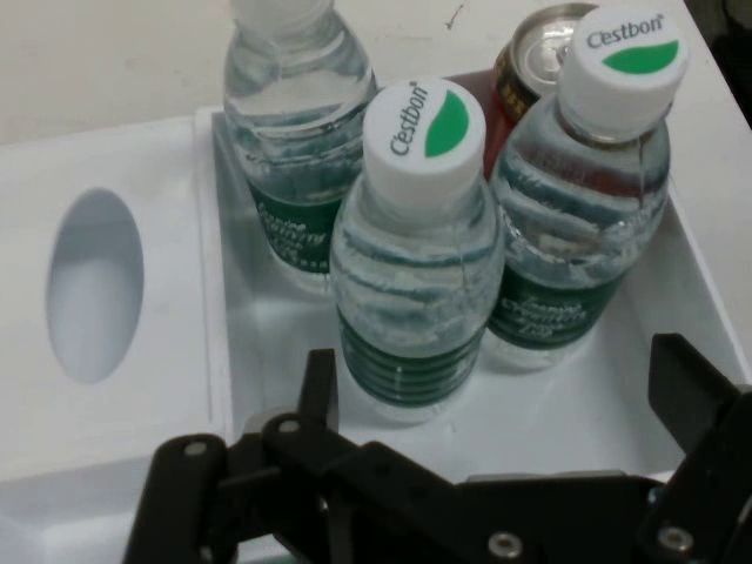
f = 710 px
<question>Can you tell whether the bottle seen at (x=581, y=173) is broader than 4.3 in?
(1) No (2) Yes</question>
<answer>1</answer>
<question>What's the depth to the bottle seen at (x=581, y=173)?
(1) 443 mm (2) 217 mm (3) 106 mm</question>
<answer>2</answer>
